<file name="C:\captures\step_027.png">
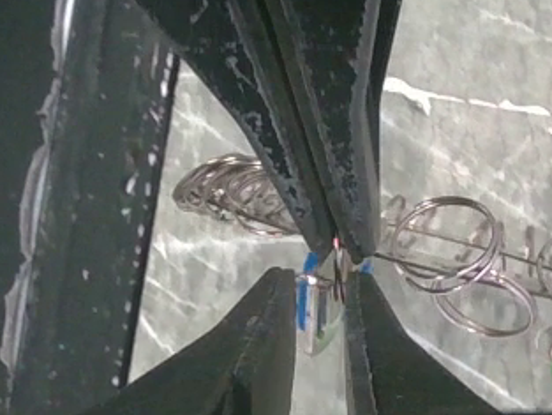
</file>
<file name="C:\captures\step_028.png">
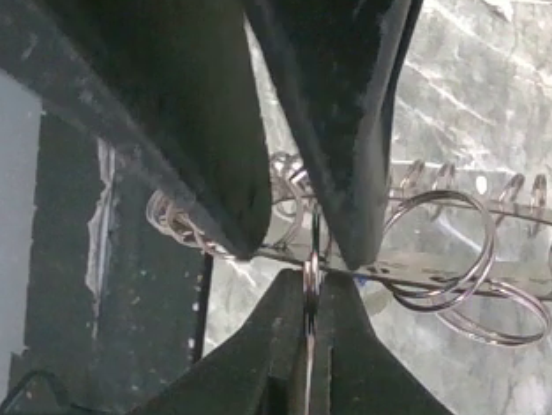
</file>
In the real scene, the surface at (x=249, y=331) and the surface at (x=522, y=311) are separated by 264 mm, point to point.
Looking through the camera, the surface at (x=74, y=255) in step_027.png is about 429 mm away.
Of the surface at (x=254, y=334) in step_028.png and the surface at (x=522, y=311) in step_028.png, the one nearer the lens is the surface at (x=254, y=334) in step_028.png.
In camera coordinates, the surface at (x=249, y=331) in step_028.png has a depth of 109 mm.
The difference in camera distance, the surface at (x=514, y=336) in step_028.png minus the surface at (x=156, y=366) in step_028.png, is -90 mm.
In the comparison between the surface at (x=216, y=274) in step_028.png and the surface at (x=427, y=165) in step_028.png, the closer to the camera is the surface at (x=427, y=165) in step_028.png.
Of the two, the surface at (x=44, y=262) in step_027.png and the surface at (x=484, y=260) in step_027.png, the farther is the surface at (x=44, y=262) in step_027.png.
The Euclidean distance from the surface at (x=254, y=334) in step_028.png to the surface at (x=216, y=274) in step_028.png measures 307 mm.
